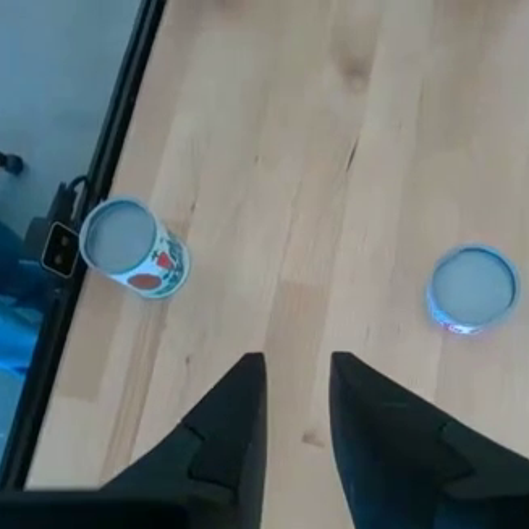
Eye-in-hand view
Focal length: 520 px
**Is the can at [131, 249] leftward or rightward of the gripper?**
Left

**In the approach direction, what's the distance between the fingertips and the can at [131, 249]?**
About 31 centimetres

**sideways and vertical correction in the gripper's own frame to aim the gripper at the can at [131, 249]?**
Left: 11 centimetres, then down: 6 centimetres

